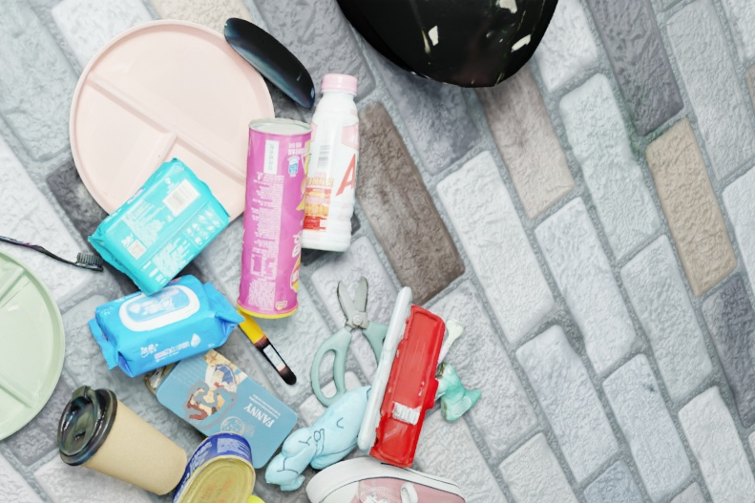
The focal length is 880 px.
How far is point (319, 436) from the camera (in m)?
1.06
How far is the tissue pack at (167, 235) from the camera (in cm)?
93.0
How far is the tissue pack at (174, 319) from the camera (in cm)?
96.0
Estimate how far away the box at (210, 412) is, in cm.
103.0
